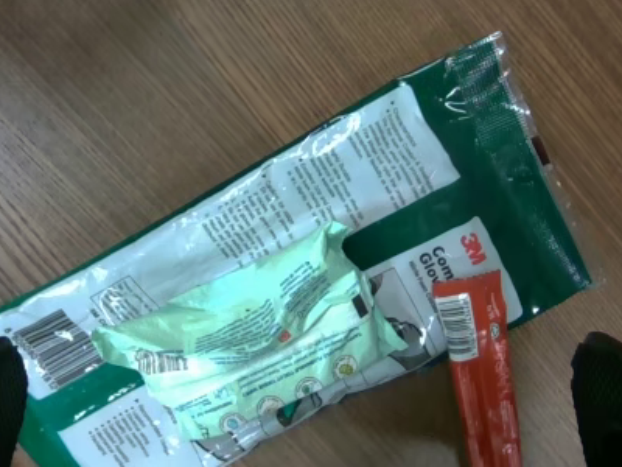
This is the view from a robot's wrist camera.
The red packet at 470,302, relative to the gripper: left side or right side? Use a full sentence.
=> To reach the red packet at 470,302, the hand has to go right.
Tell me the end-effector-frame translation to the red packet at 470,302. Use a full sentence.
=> The TCP reaches the red packet at 470,302 after a tool-frame translation of 0.077 m to the right, 0.083 m down and 0.122 m forward.
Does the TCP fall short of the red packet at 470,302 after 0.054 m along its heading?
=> Yes.
